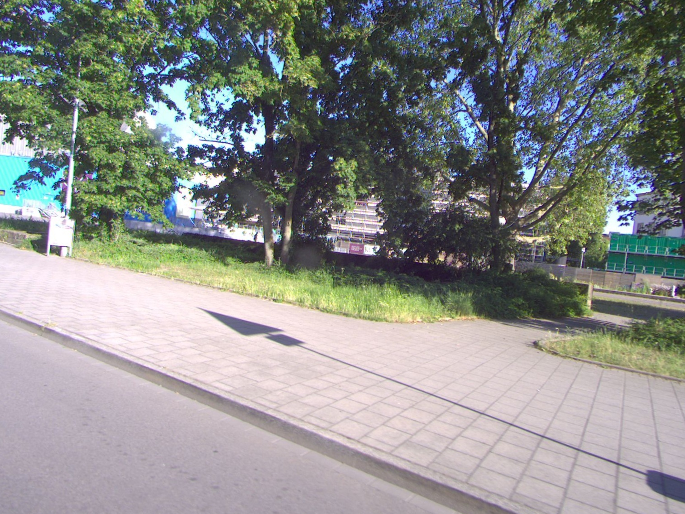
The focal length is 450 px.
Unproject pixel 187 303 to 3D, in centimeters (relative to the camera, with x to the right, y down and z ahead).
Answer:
(-312, 90, 912)

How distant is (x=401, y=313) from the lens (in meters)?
9.84

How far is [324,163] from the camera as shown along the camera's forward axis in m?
17.0

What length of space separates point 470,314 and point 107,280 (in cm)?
903

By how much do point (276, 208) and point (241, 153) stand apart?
3963 millimetres

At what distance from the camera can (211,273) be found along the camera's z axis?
14652 millimetres

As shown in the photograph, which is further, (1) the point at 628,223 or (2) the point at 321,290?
(2) the point at 321,290

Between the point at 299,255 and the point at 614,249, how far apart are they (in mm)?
63567

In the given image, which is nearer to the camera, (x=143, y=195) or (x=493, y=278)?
(x=493, y=278)

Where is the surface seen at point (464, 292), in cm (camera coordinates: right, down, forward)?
(336, 94, 1210)

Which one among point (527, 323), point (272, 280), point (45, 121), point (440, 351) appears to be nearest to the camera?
point (440, 351)

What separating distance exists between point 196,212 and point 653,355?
68.3 metres

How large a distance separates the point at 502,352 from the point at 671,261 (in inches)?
2748

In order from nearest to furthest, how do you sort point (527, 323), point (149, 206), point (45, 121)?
point (527, 323) < point (45, 121) < point (149, 206)

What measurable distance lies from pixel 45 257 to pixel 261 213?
25.0 feet

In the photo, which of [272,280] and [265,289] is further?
[272,280]

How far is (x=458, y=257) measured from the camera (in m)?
16.2

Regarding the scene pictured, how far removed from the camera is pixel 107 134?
47.1 feet

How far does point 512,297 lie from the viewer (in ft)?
42.7

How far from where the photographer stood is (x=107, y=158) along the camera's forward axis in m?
14.7

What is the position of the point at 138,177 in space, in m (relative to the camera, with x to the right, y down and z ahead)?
(-6.93, -2.59, 15.58)

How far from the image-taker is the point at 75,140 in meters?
15.2

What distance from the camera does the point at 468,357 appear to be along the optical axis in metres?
6.76
